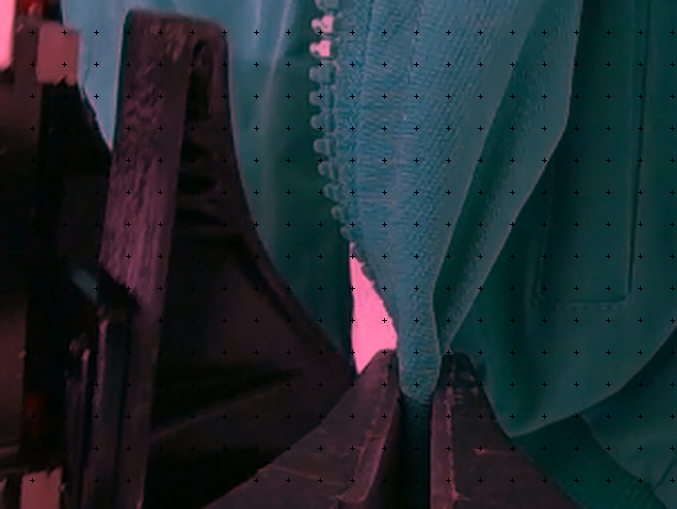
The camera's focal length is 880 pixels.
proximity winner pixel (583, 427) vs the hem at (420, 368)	The hem at (420, 368).
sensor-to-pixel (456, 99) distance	15 cm.
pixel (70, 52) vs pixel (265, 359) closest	Pixel (70, 52).
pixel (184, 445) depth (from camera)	18 cm.
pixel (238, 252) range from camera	18 cm.
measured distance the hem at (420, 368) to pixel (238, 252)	6 cm.
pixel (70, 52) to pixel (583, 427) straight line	14 cm.
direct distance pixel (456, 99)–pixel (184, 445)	9 cm.
